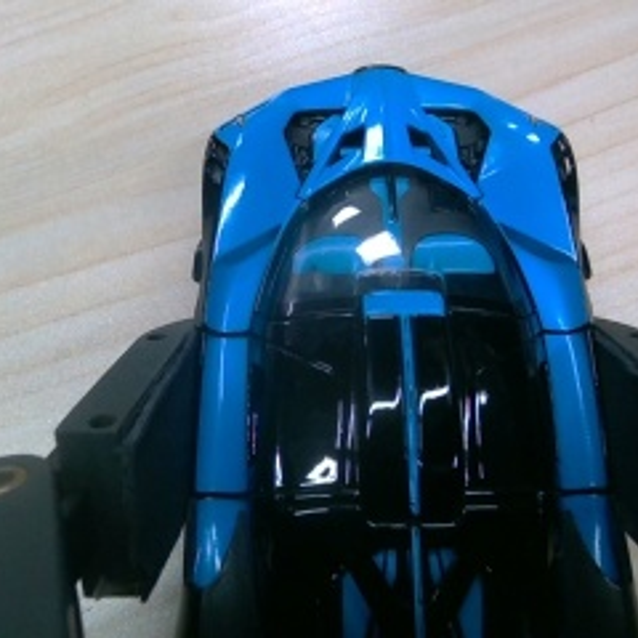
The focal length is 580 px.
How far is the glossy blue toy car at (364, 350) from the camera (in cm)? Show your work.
Real size ~ 5.5 cm
Edge pixels: (206, 350), (588, 350)
Size in the image = 588 - 206 = 382 px
Distance from the camera = focal length * real size / size in the image = 580 * 5.5 / 382 = 8.4 cm
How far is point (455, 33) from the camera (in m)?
0.145
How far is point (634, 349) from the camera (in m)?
0.080
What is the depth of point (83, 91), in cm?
13.6
